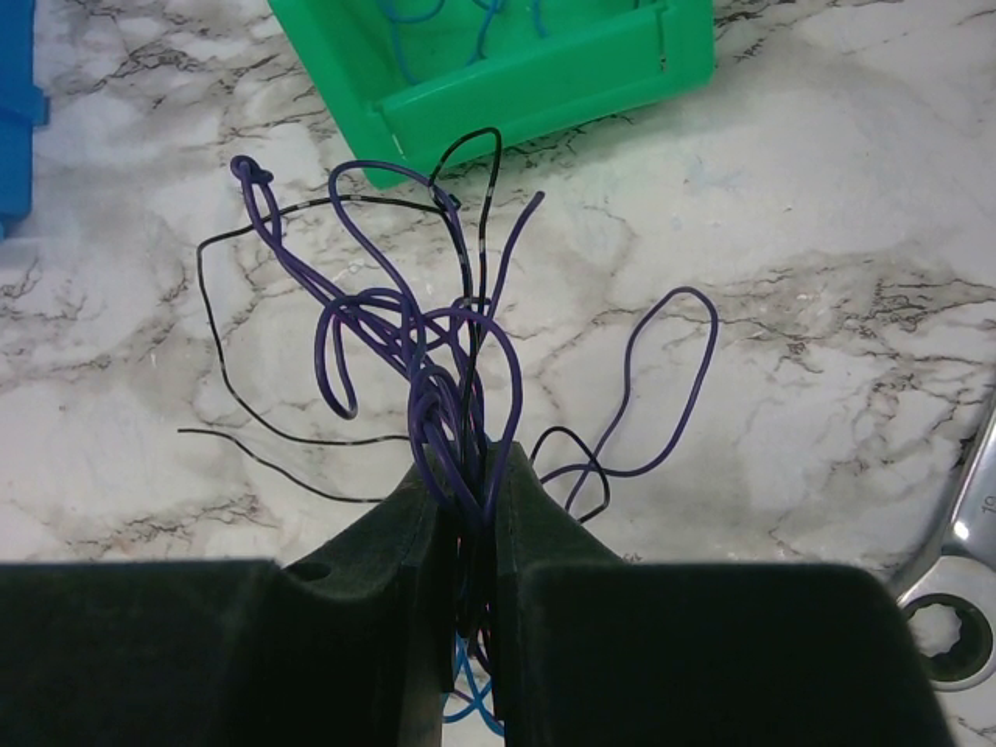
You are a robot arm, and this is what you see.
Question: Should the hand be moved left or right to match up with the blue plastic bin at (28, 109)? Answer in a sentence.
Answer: Relative to my fingers, the blue plastic bin at (28, 109) is on my left.

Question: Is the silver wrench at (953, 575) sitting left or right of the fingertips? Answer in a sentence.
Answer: The silver wrench at (953, 575) is positioned to the gripper's right.

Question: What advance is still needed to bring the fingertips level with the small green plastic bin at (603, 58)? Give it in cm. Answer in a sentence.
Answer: The gripper's remaining advance to be level with the small green plastic bin at (603, 58) is 11.6 centimetres.

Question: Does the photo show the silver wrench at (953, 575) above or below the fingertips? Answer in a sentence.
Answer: The silver wrench at (953, 575) appears below the fingertips in the photo.

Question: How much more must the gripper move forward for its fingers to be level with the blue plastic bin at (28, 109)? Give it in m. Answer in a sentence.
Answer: The remaining forward travel before the fingers are even with the blue plastic bin at (28, 109) is 0.182 metres.

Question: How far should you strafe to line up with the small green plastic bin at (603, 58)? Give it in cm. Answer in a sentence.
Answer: The horizontal offset in the image from the tool tip to the small green plastic bin at (603, 58) is 3.8 centimetres right.

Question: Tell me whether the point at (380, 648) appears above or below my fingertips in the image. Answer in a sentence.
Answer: In the image, the point at (380, 648) is below the fingertips.

